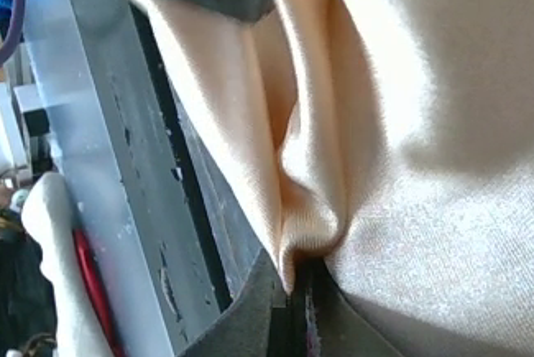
- hmm, the cloth at [529, 94]... left of my hand or right?
- Relative to the end effector, the cloth at [529, 94] falls on the right.
